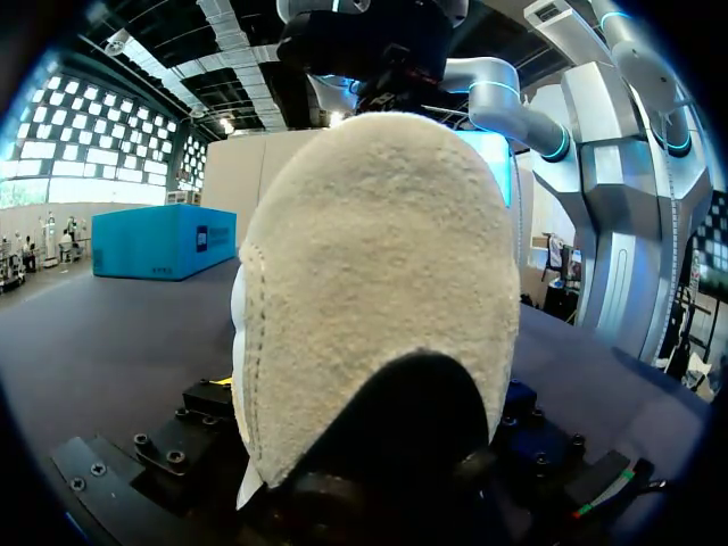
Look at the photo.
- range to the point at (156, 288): 0.293 metres
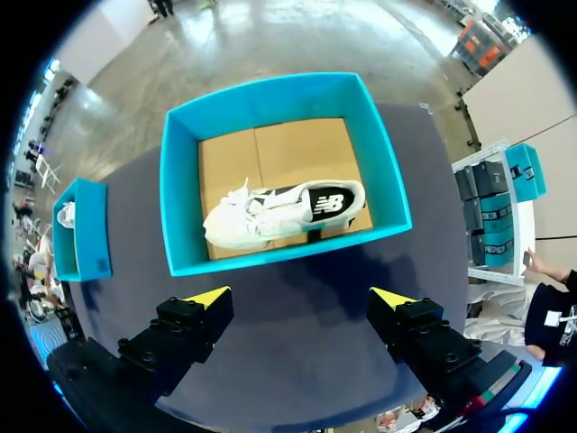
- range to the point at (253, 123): 0.371 metres
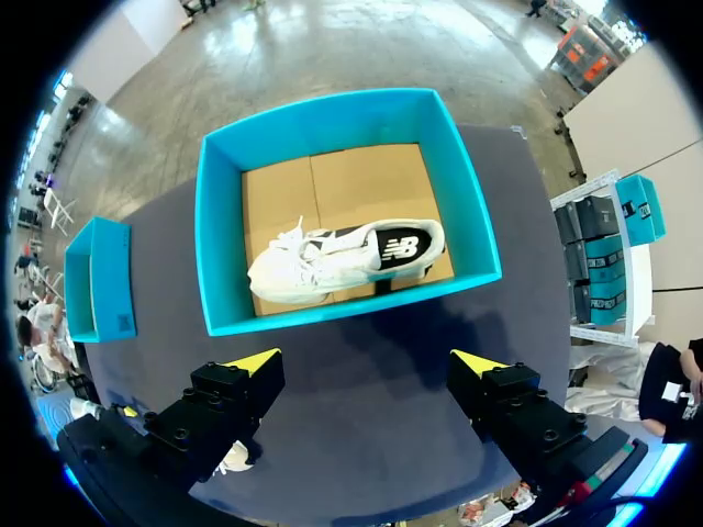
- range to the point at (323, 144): 0.366 metres
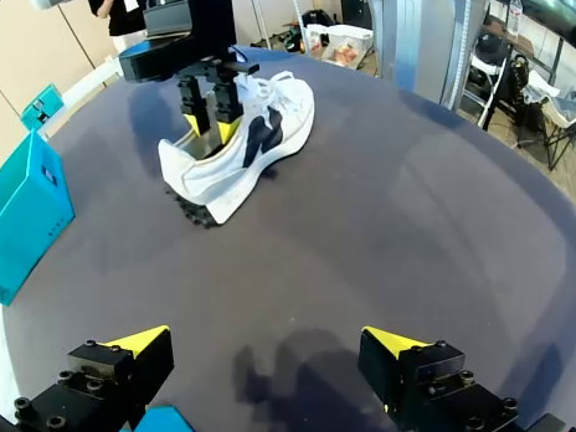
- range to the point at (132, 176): 0.422 metres
